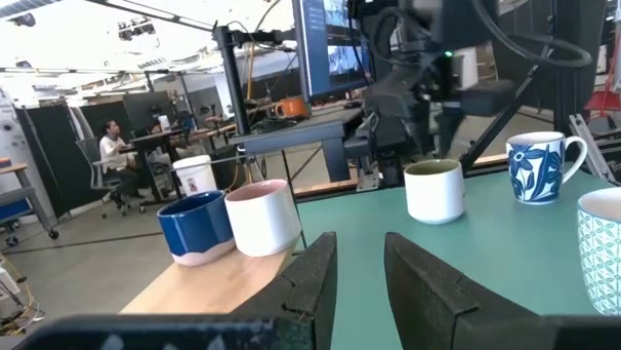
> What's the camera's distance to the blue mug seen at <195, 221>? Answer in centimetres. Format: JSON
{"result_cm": 48.4}
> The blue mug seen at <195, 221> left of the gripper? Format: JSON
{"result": true}
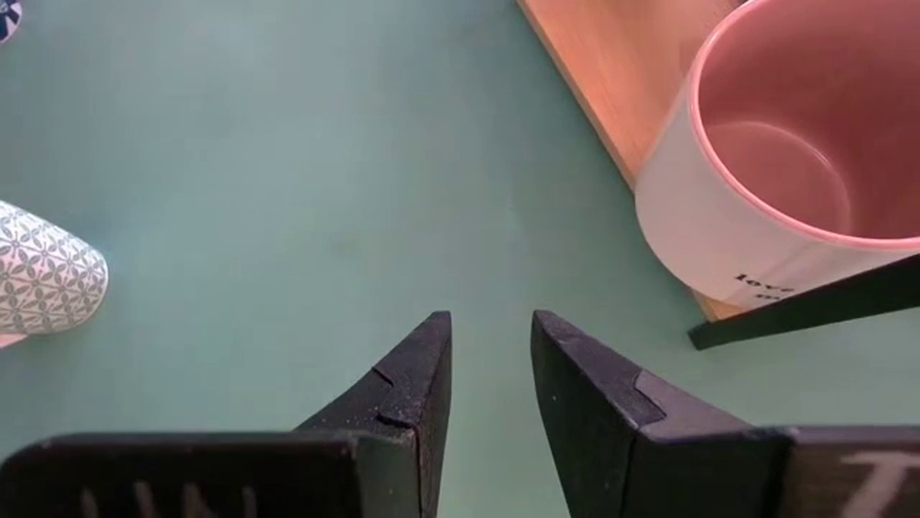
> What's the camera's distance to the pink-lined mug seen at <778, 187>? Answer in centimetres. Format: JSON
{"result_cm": 21.5}
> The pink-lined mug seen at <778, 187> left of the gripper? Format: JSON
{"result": false}
